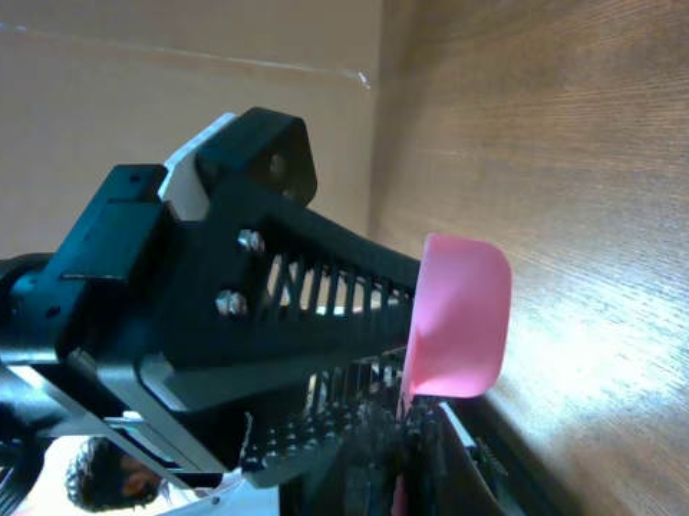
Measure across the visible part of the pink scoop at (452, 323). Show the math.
Real span ≈ 2.1 cm
Edges: (413, 317), (505, 331)
Span in the image = √((505 − 413)² + (331 − 317)²) = 93 px
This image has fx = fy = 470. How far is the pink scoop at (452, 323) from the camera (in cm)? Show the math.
Depth = focal length × real span / span in the image = 470 × 2.1 / 93 = 10.6 cm
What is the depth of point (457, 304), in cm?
10.4
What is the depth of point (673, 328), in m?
0.223
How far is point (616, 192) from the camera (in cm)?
26.1
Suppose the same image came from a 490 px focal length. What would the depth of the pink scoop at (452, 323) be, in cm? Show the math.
Depth = focal length × real span / span in the image = 490 × 2.1 / 93 = 11.1 cm
